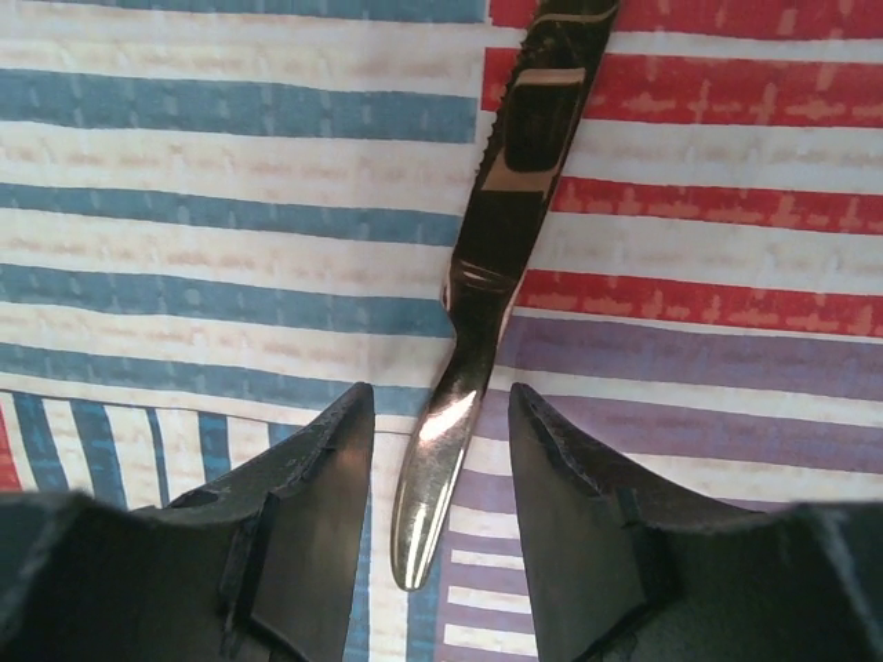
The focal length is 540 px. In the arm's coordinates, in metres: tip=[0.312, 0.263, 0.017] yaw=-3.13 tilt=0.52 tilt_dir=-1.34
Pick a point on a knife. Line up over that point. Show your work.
Knife: at (569, 33)
Spot straight below the gripper: (440, 385)
Gap right in the picture ≈ 0.029 m
Gap up in the picture ≈ 0.089 m
Picture right, in the arm's axes = (cos(yaw), sin(yaw)) = (cos(-3.13), sin(-3.13)) = (-1.000, -0.012)
Picture up, in the arm's axes = (-sin(yaw), cos(yaw)) = (0.012, -1.000)
Move = gap right · picture right + gap up · picture up = 0.029 · (-1.000, -0.012) + 0.089 · (0.012, -1.000) = (-0.028, -0.089) m
New position = tip + move = (0.312, 0.263) + (-0.028, -0.089) = (0.284, 0.174) m
Length of the move = √((-0.028)² + (-0.089)²) = 0.093 m
Already lined up (within 0.02 m)? 0.093 ≥ 0.02, so no
